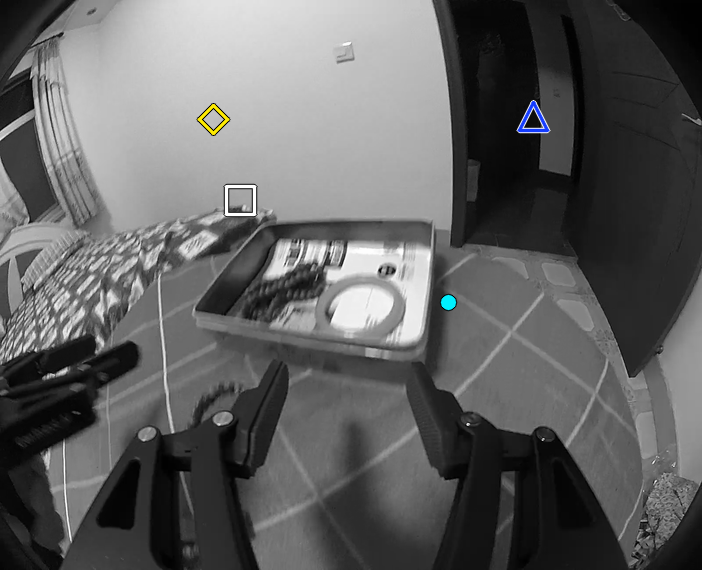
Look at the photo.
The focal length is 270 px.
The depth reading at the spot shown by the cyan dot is 223 millimeters.
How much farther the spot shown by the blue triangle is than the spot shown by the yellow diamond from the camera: 484 millimeters.
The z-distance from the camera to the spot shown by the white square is 1526 millimeters.
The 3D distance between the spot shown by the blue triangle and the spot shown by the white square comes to 2758 millimeters.
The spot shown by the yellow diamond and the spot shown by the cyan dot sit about 1631 millimeters from each other.
